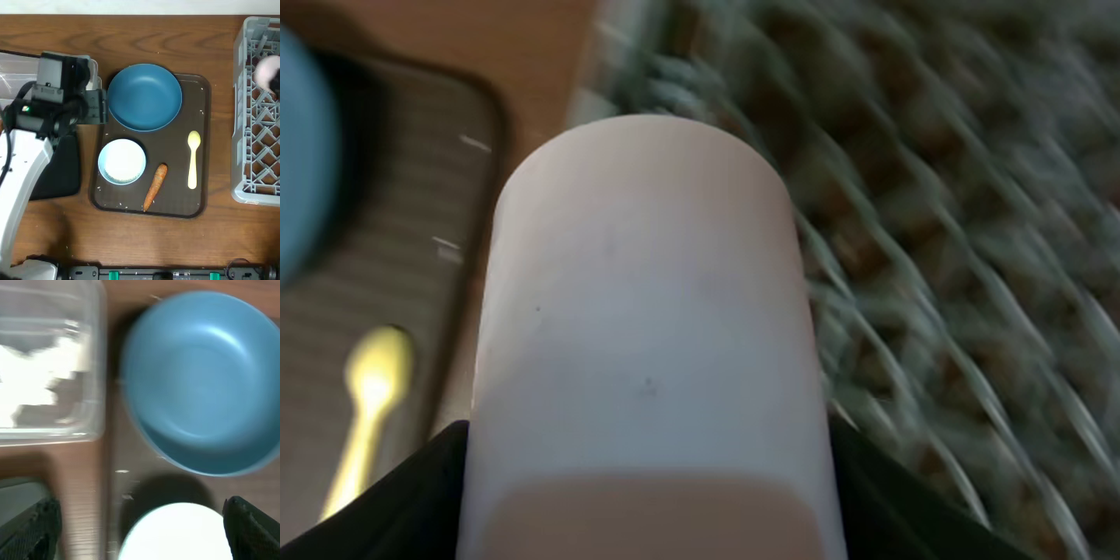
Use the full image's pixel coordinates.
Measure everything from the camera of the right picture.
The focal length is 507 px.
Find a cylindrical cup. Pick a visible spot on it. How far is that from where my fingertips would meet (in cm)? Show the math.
Where the fingertips would meet: pixel (634, 463), depth: about 9.5 cm
Cylindrical cup: pixel (649, 313), depth: about 8.0 cm
Ahead = object depth - fingertip depth = 8.0 - 9.5 = -1.5 cm
Right of the fingertips: about 0.2 cm
Down from the fingertips: about -2.9 cm
Straight-line distance = sqrt(ahead^2 + right^2 + down^2) = sqrt((-1.5)^2 + 0.2^2 + (-2.9)^2) = 3.3 cm
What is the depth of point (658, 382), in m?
0.076
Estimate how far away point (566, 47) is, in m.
0.335
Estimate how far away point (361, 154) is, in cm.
33.9
